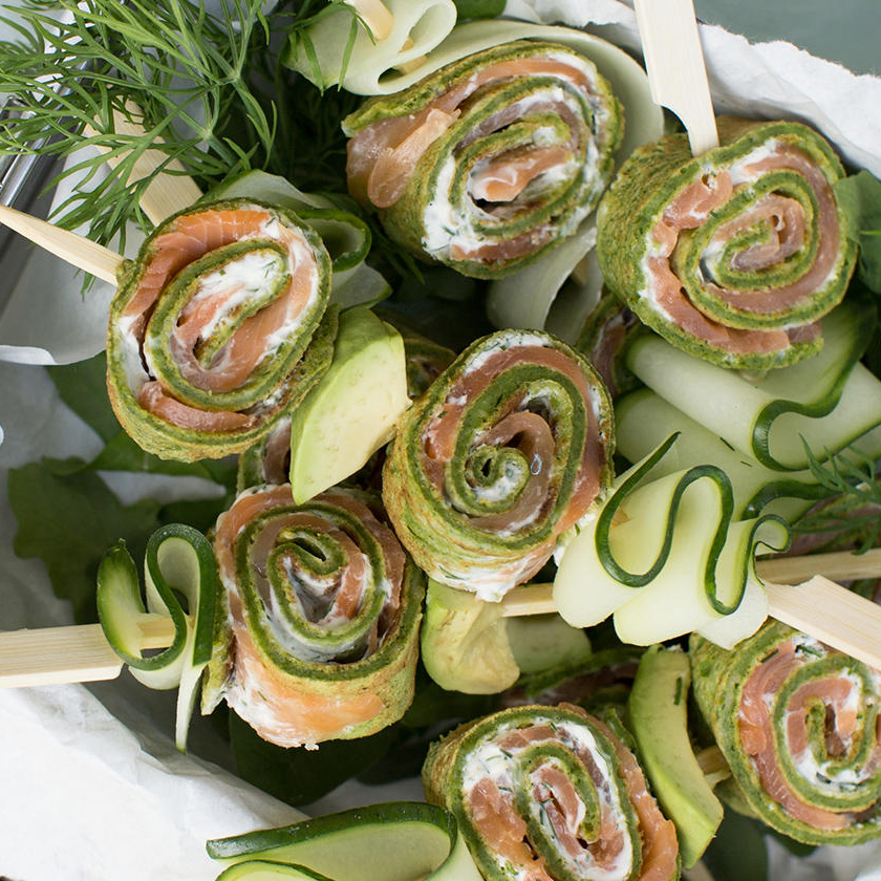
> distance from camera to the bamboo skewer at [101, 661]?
Looks like 18cm.
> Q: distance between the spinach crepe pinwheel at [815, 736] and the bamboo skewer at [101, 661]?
I'd say 11cm.
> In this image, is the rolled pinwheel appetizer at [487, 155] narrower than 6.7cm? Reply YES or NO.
YES.
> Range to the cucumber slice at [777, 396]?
Somewhere near 19cm.
